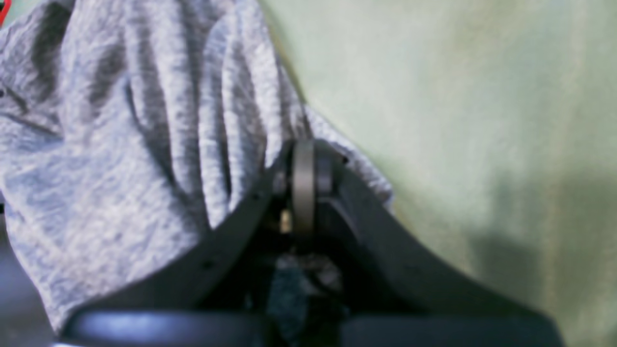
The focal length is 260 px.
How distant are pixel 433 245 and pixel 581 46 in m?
0.091

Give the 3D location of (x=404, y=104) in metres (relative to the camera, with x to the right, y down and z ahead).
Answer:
(0.041, -0.030, 0.115)

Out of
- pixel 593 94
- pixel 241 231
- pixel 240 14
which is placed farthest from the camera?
pixel 240 14

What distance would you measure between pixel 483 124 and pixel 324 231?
7.6 centimetres

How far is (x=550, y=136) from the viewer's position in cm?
9.7

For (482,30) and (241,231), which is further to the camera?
(482,30)

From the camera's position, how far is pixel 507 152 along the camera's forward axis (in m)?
0.101

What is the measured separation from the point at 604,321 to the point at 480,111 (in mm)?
84

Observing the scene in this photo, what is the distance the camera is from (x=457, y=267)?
0.341ft

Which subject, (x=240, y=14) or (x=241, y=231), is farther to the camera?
(x=240, y=14)

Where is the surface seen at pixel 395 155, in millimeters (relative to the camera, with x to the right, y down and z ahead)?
(37, -8, 115)

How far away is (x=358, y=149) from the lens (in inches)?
4.66

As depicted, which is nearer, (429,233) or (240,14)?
(429,233)

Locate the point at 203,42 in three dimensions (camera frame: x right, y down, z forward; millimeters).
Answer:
(-60, -75, 150)

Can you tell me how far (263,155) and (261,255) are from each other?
61mm

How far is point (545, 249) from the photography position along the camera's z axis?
95 mm

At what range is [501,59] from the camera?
0.340ft

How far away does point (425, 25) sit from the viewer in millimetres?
114

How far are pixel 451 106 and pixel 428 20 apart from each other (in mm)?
39

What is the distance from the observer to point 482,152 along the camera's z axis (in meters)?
0.104

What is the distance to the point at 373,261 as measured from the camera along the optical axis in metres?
0.061

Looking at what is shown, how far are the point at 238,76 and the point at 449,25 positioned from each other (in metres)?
0.099

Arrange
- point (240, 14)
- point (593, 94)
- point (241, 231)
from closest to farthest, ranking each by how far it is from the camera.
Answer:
point (241, 231) → point (593, 94) → point (240, 14)
